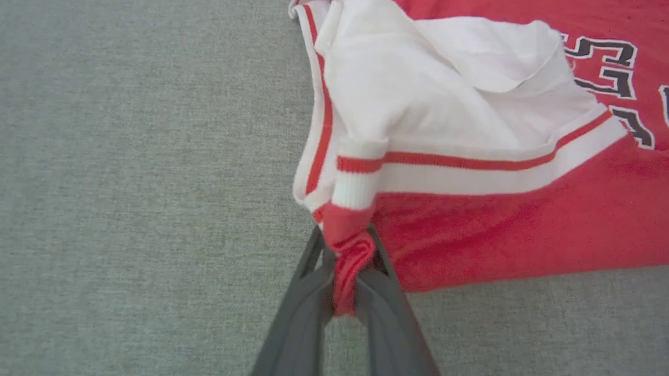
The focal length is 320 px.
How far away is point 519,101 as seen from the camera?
5.25 inches

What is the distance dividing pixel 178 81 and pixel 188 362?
0.442 feet

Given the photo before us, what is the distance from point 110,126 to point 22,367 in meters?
0.11

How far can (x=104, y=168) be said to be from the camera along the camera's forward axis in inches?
5.93

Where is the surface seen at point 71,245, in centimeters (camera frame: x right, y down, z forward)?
(-11.1, 2.5, 13.7)

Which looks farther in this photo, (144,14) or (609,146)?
(144,14)

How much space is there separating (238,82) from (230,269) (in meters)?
0.10

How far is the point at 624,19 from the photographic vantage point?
21.3 cm

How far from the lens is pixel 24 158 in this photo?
15.3 centimetres

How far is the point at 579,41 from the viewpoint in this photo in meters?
0.20

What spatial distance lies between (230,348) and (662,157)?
0.23m

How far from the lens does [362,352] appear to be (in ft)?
0.41

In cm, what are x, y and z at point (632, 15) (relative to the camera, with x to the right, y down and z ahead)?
(22.0, -12.9, 21.6)

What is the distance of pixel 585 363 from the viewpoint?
12.6cm

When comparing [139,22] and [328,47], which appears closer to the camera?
[328,47]

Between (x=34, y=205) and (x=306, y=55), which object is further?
(x=306, y=55)

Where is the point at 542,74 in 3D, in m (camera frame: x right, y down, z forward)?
(0.089, -0.049, 0.132)

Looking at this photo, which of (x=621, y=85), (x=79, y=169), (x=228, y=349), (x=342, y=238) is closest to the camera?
(x=342, y=238)

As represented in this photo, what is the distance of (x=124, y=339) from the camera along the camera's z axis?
0.410 feet

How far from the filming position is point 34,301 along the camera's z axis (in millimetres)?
129

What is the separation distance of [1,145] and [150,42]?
0.09 meters

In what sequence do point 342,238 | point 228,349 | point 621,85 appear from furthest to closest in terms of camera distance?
point 621,85 > point 228,349 > point 342,238

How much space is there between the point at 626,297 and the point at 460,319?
0.281ft
